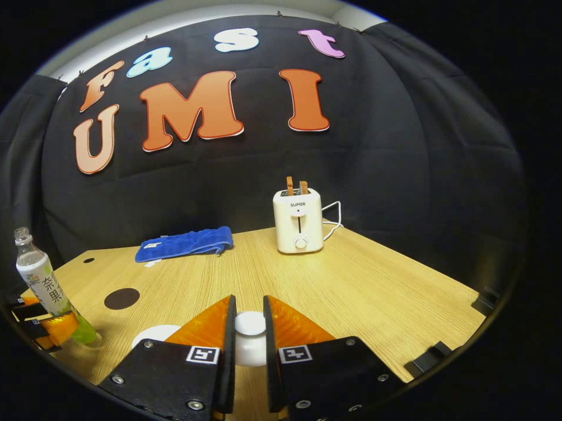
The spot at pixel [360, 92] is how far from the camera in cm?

64.4 centimetres

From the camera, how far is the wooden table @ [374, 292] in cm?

28.2 centimetres

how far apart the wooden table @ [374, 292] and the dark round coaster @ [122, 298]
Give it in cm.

54.1 centimetres

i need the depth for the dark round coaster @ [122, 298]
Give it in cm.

27.4 centimetres

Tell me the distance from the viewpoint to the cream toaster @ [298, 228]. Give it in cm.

49.0 centimetres

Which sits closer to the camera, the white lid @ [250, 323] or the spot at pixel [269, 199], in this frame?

the white lid @ [250, 323]

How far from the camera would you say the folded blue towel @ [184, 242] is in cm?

60.8 centimetres

